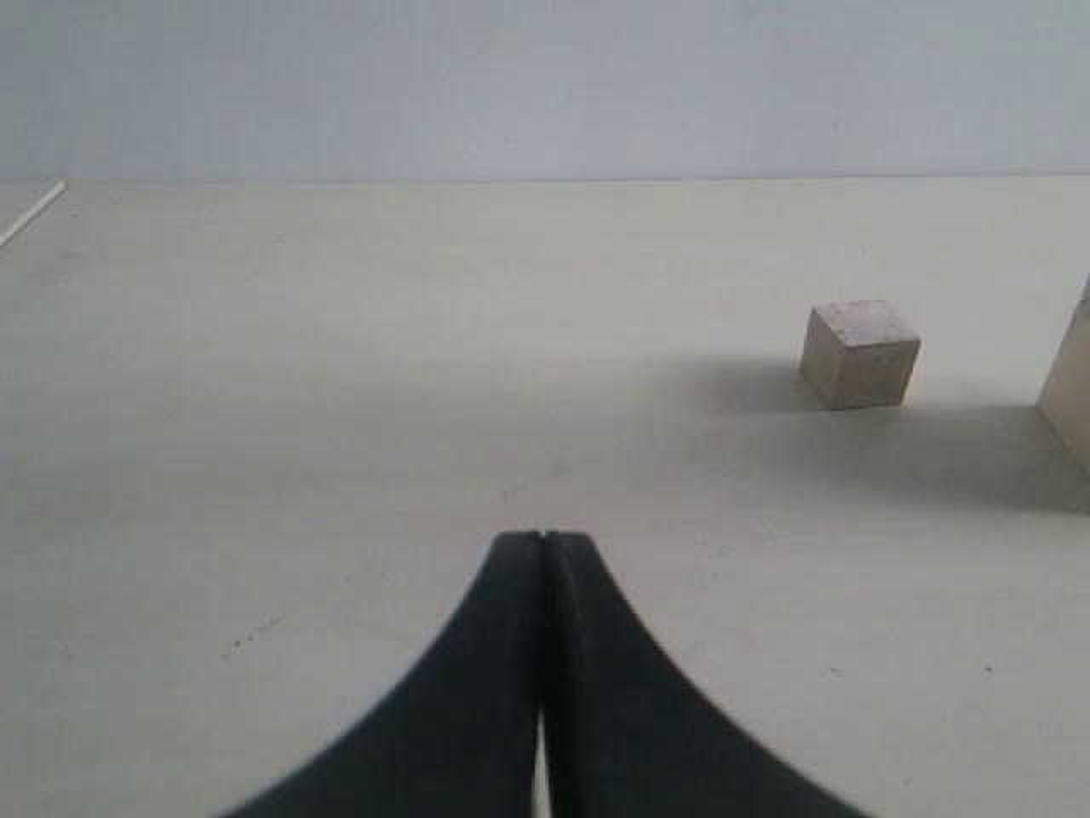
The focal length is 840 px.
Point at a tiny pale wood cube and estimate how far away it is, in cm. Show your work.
Position in the image: (860, 350)
Edges: (861, 302), (861, 406)
Apparent size = 406 - 302 = 104 px
Real size: about 5.3 cm
Depth = focal length * real size / apparent size = 840 * 5.3 / 104 = 42.8 cm
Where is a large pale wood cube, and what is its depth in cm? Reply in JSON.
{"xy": [1065, 399], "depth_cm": 41.0}
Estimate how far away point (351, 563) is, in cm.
35.0
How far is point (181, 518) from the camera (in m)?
0.372
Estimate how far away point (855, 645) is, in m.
0.316
